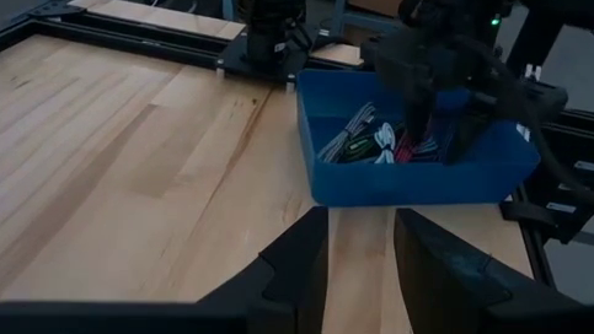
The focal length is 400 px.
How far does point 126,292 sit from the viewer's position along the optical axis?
0.335 m

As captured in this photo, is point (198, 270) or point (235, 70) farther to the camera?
point (235, 70)

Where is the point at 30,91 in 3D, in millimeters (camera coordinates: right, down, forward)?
(-340, -97, 532)

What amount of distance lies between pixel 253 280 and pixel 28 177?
440mm

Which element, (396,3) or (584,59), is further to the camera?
(584,59)

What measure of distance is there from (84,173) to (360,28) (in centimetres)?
190.5

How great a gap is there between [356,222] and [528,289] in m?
0.353

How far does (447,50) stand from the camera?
0.295 metres

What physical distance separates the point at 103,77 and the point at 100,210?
0.254 metres

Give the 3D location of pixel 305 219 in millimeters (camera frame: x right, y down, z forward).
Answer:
(2, 12, 94)

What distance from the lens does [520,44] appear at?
49.3cm

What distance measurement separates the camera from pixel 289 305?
5.9 cm

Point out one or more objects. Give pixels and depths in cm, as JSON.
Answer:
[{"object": "bin", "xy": [424, 174], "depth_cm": 40.6}]

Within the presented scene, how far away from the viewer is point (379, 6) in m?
2.003

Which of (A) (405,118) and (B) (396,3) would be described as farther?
(B) (396,3)

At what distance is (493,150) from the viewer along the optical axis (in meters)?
0.483

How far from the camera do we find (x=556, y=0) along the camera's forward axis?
0.243m

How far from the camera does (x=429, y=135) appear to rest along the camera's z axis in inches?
16.46
